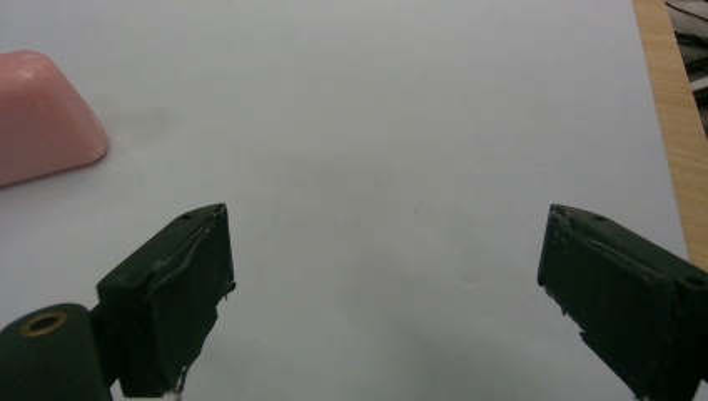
Looking at point <171, 50> and the soap seen at <42, 114>, what sits nearer the lens is the soap seen at <42, 114>.
The straight-line distance between point <171, 50> and the soap seen at <42, 114> is 4.4 inches.
In the depth comparison of point <47, 186> and point <526, 64>, the closer one is point <47, 186>.
From the viewpoint of this photo, point <501, 39> is 9.9 inches away.
Of point <663, 246> and point <510, 17>, the one nearer the lens is point <663, 246>.
The camera sees point <530, 206> at a depth of 6.7 inches.
